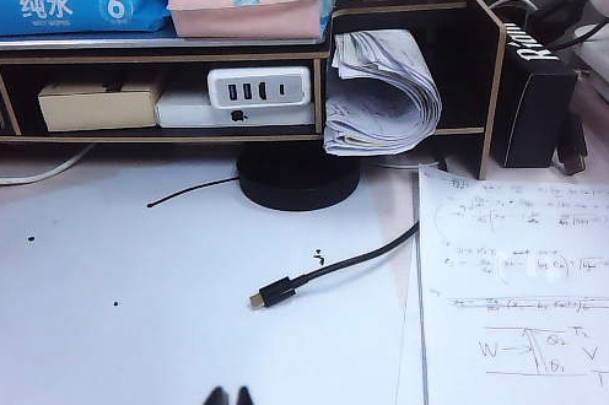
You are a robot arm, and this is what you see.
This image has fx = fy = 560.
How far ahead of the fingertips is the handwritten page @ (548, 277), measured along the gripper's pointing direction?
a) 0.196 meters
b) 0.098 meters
a) 0.196 meters
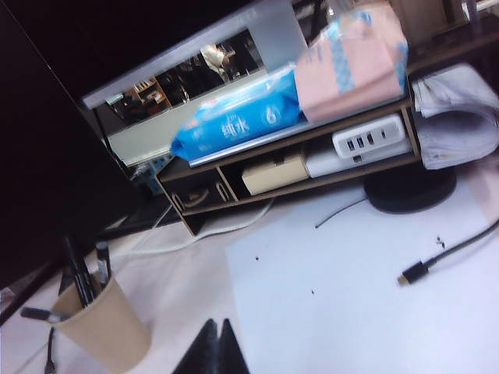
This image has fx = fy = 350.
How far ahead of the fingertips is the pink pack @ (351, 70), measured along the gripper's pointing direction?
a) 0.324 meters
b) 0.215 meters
a) 0.324 meters
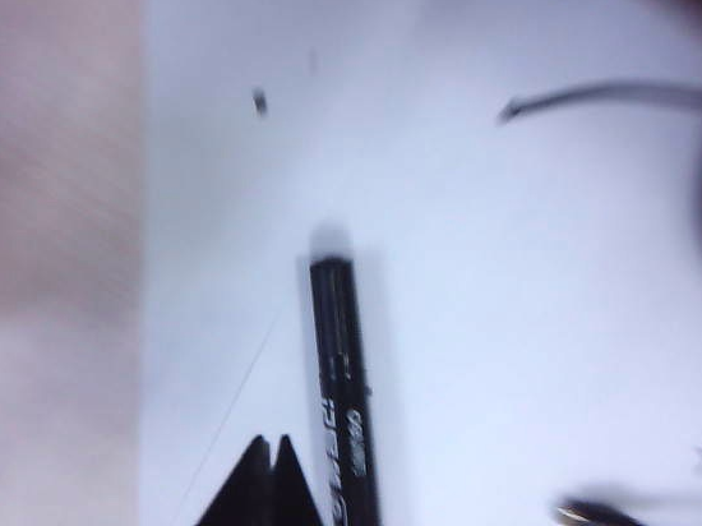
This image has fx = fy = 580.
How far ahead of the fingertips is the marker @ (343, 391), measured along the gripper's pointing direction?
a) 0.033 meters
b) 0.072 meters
b) 0.072 meters
